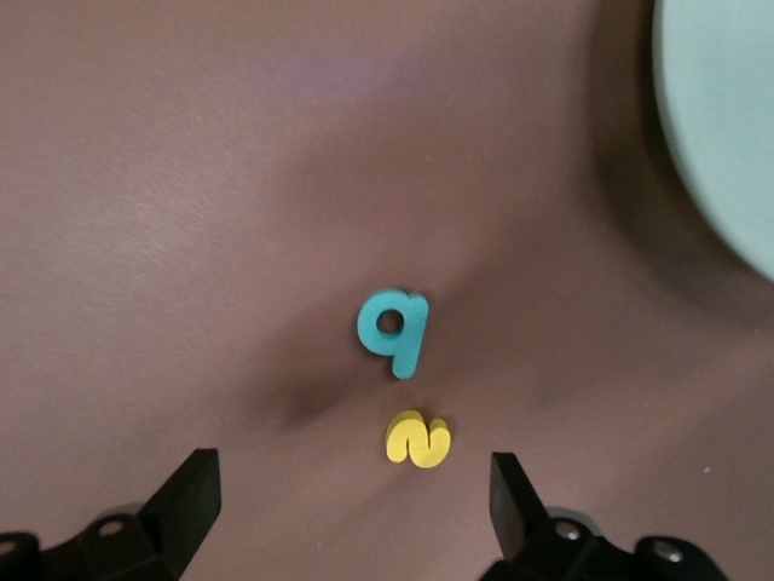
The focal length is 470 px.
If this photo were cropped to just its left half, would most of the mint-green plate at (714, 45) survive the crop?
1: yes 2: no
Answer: 2
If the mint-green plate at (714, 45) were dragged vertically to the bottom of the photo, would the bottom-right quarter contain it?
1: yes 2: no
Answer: 1
